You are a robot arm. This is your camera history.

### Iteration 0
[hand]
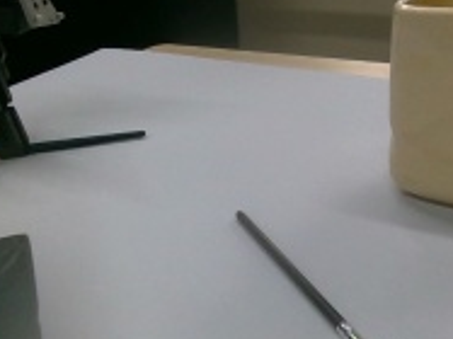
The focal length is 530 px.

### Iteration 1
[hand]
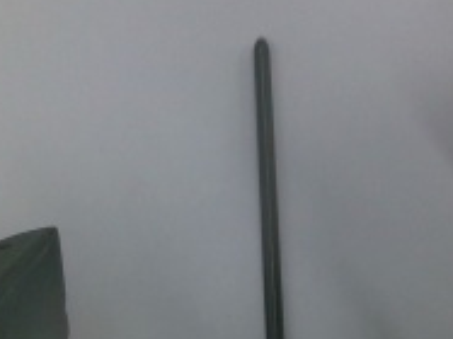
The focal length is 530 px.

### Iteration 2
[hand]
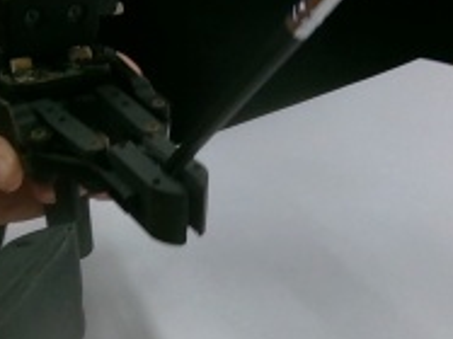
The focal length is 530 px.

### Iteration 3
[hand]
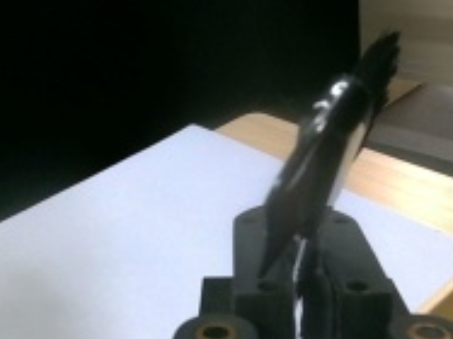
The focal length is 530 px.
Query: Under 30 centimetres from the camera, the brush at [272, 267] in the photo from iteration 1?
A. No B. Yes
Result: B
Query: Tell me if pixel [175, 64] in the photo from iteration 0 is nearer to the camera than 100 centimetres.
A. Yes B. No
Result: A
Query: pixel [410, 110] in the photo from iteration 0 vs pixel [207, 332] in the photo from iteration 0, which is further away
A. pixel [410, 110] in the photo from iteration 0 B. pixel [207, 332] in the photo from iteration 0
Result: A
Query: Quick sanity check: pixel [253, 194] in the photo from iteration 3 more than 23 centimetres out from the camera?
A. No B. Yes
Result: B
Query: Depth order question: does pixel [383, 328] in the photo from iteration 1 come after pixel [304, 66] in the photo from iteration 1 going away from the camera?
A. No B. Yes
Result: A
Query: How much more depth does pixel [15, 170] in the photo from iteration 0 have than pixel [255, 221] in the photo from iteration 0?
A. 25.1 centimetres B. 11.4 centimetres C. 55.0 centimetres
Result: B
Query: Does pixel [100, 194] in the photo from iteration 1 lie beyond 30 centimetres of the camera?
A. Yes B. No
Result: B
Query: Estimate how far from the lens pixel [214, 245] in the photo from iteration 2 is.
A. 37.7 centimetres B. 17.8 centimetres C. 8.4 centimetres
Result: A
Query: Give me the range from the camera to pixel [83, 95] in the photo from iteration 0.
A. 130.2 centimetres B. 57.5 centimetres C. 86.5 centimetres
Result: B
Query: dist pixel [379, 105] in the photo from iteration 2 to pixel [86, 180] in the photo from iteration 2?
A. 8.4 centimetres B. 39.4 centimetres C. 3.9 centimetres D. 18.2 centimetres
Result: B
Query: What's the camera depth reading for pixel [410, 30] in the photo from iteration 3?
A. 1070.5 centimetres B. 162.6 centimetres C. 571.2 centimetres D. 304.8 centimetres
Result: B
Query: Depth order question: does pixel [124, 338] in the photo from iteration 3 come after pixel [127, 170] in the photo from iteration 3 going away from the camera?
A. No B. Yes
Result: A
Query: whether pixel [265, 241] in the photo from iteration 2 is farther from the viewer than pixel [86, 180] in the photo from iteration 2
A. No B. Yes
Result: B
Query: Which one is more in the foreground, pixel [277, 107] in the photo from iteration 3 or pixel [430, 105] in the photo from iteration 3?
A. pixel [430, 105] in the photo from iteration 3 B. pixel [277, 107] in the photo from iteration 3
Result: B
